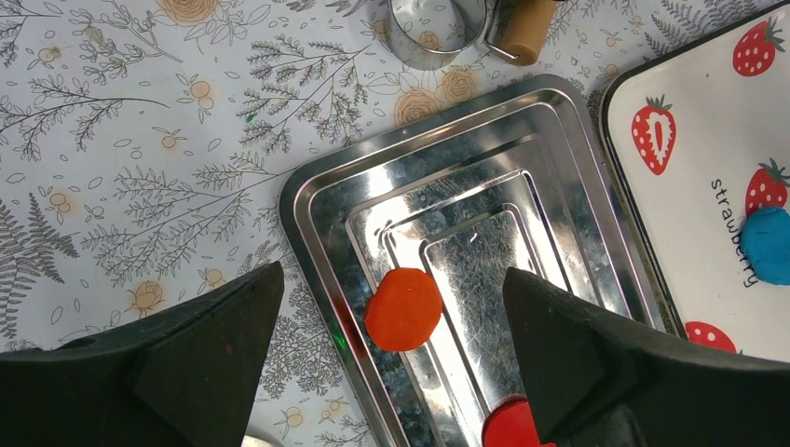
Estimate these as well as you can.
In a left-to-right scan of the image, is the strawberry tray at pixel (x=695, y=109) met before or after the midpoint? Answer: After
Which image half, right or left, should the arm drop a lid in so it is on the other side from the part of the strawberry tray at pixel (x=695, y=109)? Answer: Left
